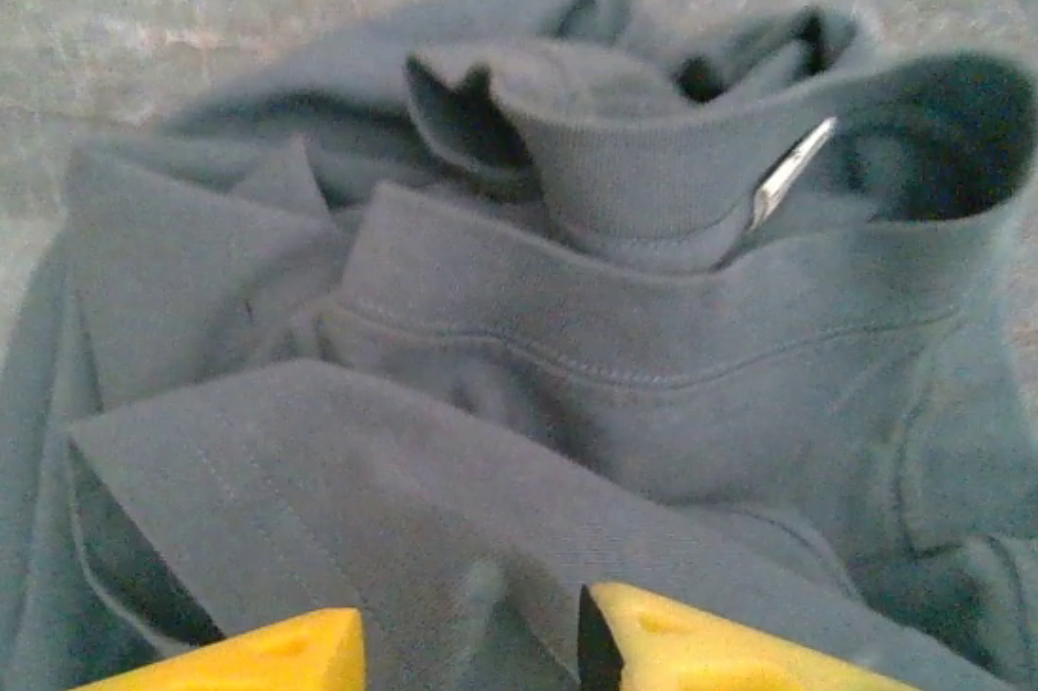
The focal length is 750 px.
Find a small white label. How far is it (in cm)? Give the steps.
Location: (787, 177)
Opposite edges: (751, 219), (826, 119)
Apparent size = sqrt((826 - 751)**2 + (219 - 119)**2) = 125 px
True size ~ 2.8 cm
Depth = focal length * true size / apparent size = 750 * 2.8 / 125 = 16.8 cm
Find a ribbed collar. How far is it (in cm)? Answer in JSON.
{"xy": [660, 177], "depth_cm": 13.8}
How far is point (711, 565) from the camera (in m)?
0.12
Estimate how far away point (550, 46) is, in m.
0.18
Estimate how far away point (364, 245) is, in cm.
14.7
